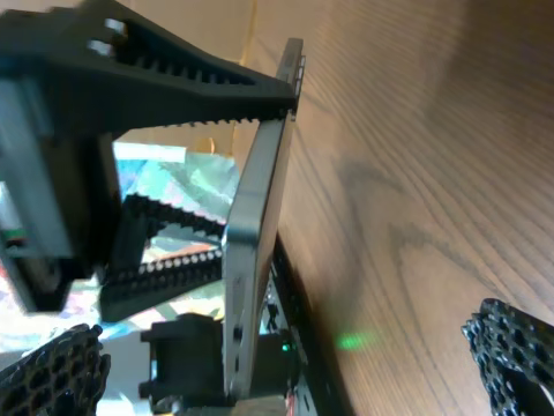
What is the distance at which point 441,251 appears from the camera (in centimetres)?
23.4

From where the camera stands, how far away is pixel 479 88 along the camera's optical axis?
0.209 meters

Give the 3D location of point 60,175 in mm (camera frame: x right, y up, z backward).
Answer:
(-64, 10, -110)

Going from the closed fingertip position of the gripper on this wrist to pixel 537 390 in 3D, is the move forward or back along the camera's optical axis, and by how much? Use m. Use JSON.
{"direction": "back", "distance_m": 0.028}

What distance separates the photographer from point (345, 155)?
353 millimetres

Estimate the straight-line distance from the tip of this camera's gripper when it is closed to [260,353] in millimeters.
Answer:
310

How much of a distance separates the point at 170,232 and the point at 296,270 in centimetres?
29.5

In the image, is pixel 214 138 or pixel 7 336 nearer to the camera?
pixel 214 138

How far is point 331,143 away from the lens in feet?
1.246

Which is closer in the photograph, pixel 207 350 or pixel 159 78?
pixel 159 78

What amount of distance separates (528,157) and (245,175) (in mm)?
153

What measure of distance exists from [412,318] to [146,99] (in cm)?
22.9

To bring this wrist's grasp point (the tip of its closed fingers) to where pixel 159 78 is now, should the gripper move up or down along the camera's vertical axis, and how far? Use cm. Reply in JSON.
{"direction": "up", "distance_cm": 7.0}

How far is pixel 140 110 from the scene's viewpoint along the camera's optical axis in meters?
0.103

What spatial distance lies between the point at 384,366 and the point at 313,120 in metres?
0.264

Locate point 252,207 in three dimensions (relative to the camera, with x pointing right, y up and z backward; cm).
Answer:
(-0.6, 0.0, -9.0)

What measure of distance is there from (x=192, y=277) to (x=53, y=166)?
7.8 cm

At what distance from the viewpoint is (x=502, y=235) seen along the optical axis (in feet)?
0.632

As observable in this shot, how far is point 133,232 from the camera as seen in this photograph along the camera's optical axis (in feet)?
0.589

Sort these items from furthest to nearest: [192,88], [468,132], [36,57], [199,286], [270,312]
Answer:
[270,312]
[468,132]
[199,286]
[192,88]
[36,57]

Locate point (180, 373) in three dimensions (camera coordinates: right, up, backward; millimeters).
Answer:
(-88, -152, -342)

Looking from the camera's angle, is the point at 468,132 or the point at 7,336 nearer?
the point at 468,132

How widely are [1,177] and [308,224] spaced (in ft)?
1.141

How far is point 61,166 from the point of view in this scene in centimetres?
10.9

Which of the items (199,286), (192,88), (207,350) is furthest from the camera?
(207,350)

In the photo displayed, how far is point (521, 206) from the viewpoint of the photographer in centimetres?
18.3

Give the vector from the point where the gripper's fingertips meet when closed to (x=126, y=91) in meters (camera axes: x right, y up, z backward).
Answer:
(-0.038, 0.065, -0.003)
